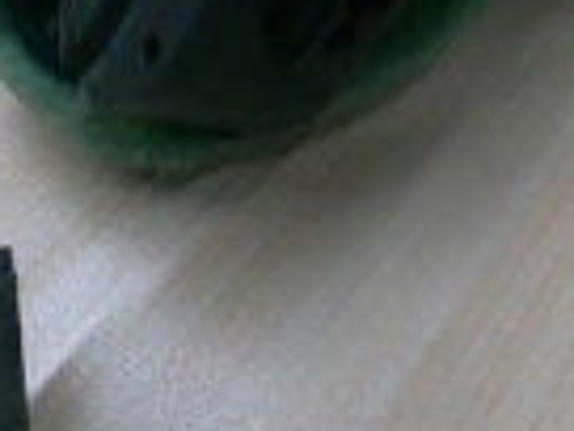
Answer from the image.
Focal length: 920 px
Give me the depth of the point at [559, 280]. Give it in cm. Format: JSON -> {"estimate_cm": 11.2}
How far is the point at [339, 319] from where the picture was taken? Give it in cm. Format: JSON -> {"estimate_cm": 11.0}
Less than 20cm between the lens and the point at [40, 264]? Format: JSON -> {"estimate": true}
